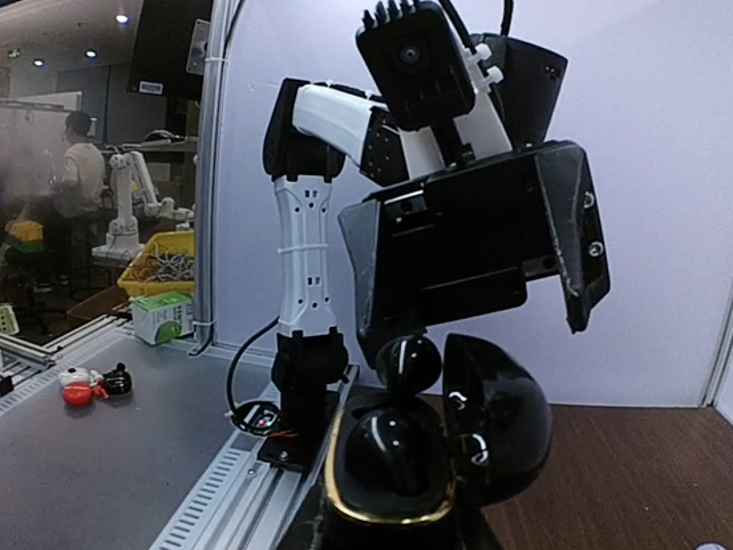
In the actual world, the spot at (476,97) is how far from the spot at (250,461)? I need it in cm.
About 48.4cm.
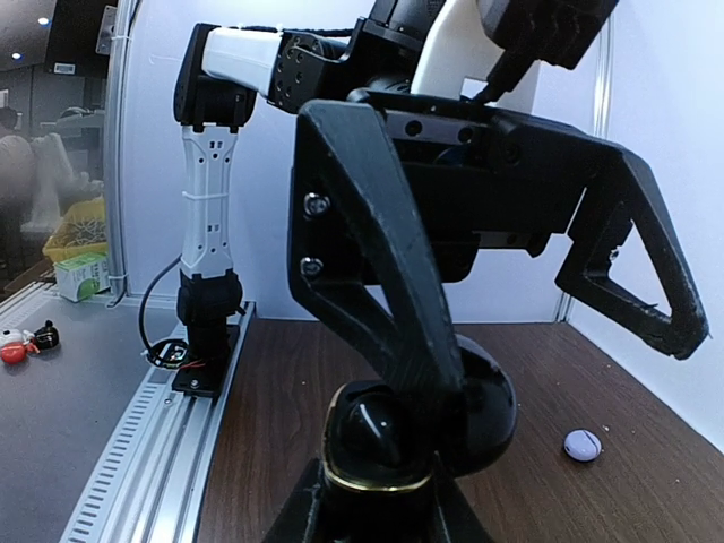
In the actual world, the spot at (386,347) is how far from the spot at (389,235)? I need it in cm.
About 2.6cm.
